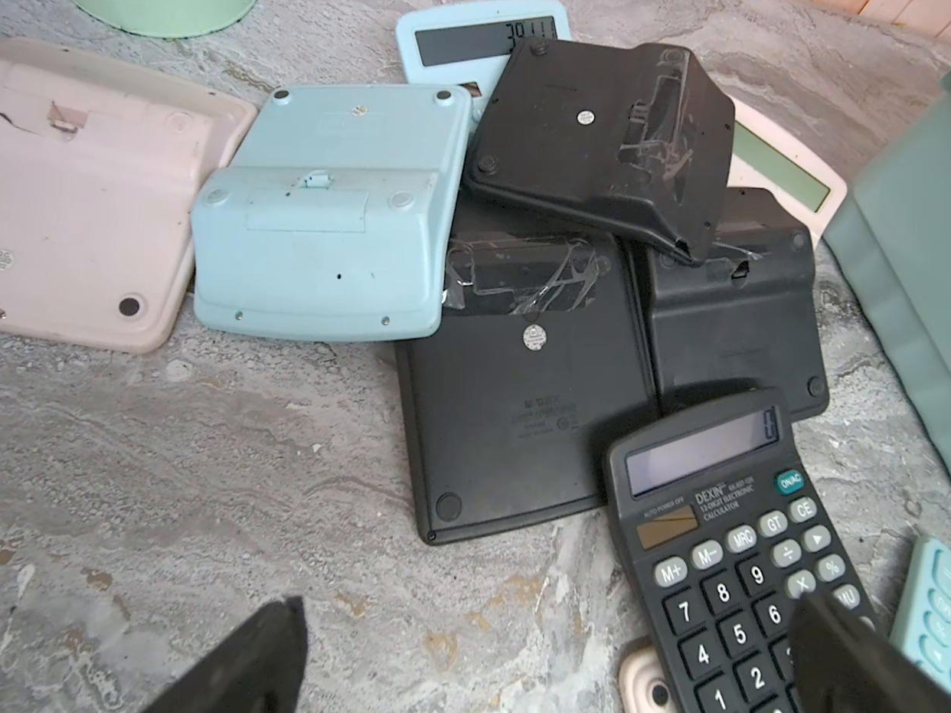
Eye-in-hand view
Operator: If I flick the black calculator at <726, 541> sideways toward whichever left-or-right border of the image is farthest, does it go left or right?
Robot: Left.
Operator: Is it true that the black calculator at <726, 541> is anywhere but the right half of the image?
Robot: No.
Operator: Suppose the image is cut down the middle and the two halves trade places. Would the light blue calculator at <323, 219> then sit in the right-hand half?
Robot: Yes.
